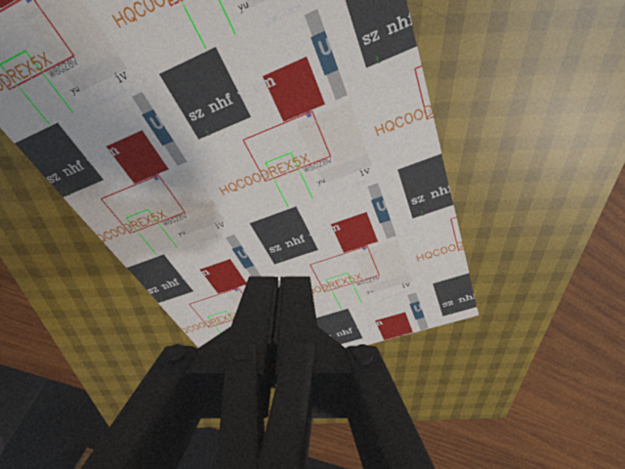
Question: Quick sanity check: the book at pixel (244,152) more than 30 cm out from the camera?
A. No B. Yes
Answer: A.

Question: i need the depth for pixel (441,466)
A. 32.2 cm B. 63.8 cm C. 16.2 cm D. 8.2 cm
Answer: A.

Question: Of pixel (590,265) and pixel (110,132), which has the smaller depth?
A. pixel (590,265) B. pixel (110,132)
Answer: B.

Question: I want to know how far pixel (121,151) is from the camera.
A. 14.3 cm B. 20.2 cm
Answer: A.

